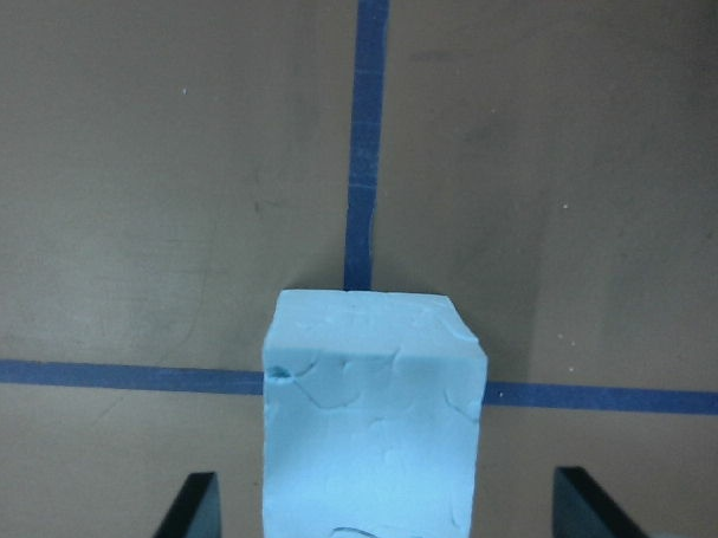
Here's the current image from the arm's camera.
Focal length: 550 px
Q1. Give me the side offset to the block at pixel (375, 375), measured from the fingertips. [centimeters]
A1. 0.3 cm left.

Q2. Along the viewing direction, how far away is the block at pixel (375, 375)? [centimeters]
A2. 14.5 cm.

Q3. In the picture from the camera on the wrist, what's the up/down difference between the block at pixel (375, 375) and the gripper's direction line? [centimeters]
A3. 3.5 cm up.

